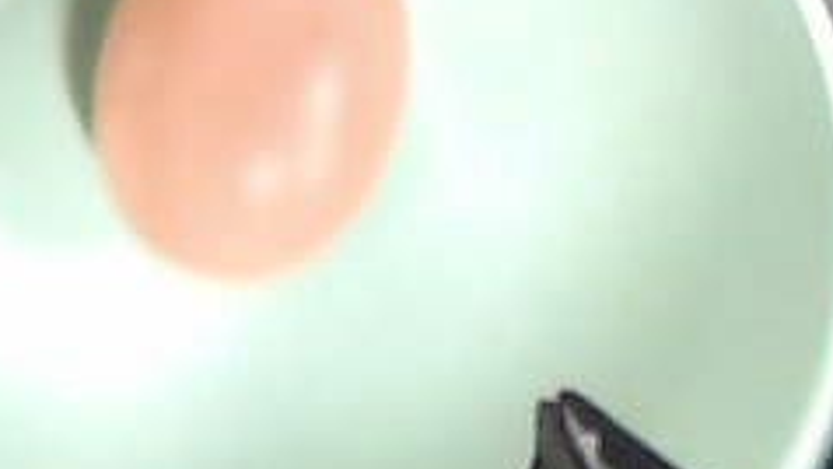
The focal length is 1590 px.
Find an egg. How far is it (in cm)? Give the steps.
Location: (250, 82)
Endpoints: (107, 37), (399, 110)
Apparent span = sqrt((399 - 107)^2 + (110 - 37)^2) = 301 px
Real span ≈ 4.4 cm
Distance = focal length * real span / apparent span = 1590 * 4.4 / 301 = 23.2 cm
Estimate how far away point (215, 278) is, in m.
0.230
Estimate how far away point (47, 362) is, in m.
0.233
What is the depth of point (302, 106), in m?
0.225
